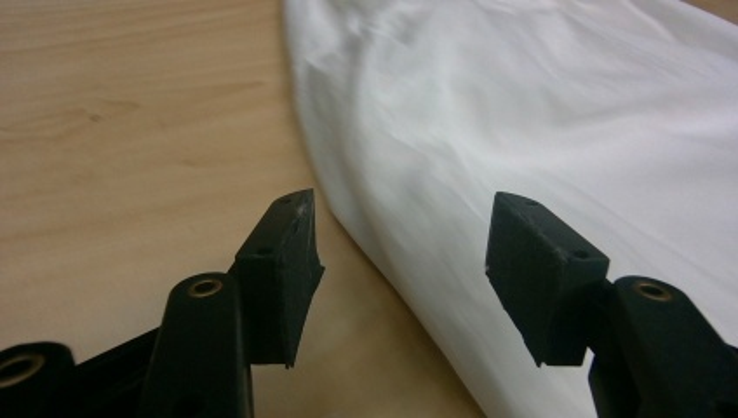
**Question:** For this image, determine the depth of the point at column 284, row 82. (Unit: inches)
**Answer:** Roughly 9.5in from the viewpoint.

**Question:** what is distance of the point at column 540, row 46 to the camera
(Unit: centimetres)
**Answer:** It's roughly 30.5cm from the lens.

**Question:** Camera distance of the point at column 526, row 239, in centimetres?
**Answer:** Roughly 8.6cm.

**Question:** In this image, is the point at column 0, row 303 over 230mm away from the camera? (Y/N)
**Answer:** N.

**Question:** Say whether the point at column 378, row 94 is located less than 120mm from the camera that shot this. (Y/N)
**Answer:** N.

